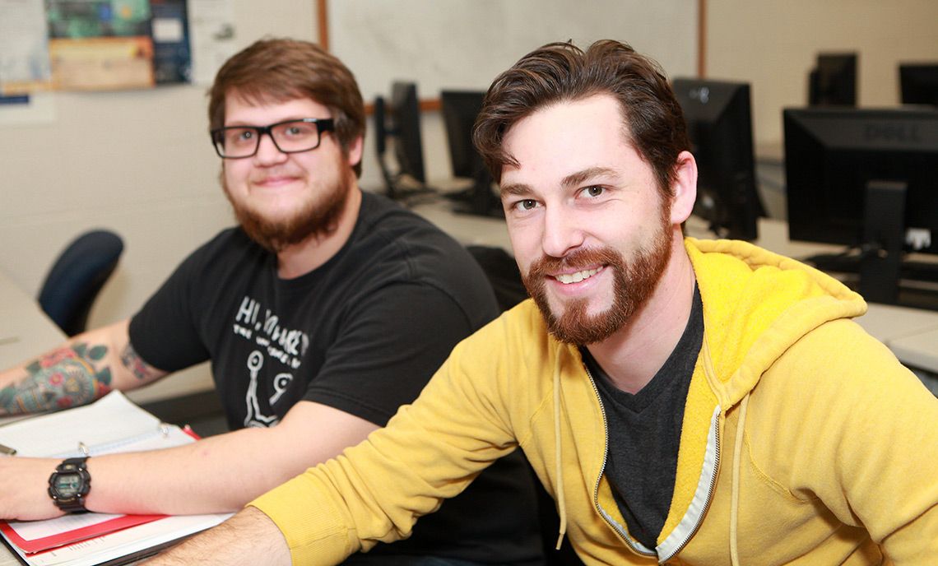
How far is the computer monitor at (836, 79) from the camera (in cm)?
464.5
